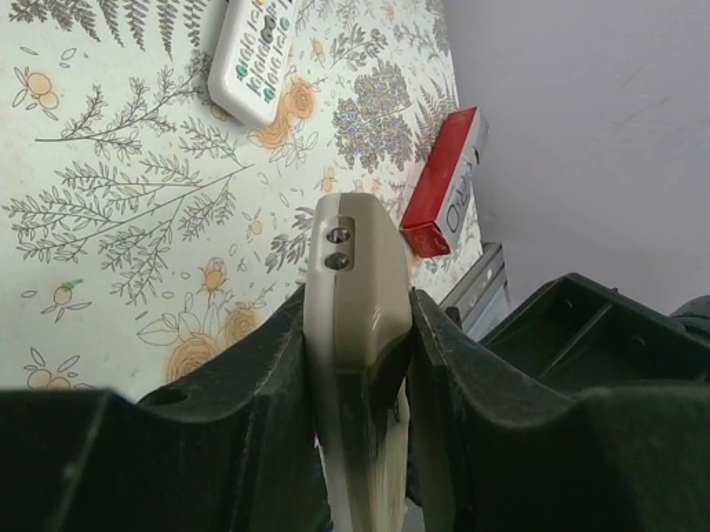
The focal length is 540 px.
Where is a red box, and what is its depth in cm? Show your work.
Location: (443, 182)
Opposite edges: (421, 174), (469, 190)
Size in pixels = sqrt((469 - 421)^2 + (190 - 174)^2) = 51 px
Actual size: about 5.3 cm
Distance from the camera = focal length * actual size / size in pixels = 540 * 5.3 / 51 = 56.1 cm
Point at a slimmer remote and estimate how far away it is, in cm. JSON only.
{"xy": [259, 24], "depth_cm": 33.0}
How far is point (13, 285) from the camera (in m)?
0.221
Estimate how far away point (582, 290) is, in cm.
21.7
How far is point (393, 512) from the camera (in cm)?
16.0
